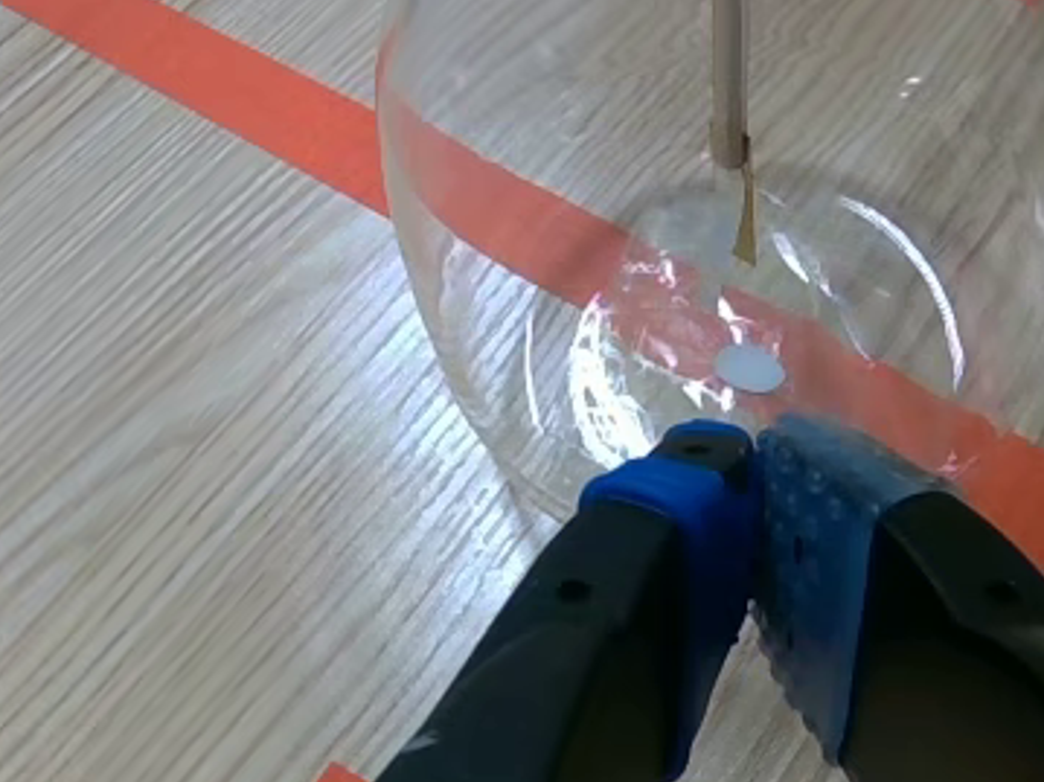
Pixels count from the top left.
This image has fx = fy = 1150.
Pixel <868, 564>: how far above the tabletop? about 74mm
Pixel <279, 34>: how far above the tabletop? about 0mm
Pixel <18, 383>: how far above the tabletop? about 0mm
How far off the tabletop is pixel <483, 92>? about 77mm
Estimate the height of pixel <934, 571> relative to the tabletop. about 81mm
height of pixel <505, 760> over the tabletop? about 97mm
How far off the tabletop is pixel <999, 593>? about 81mm
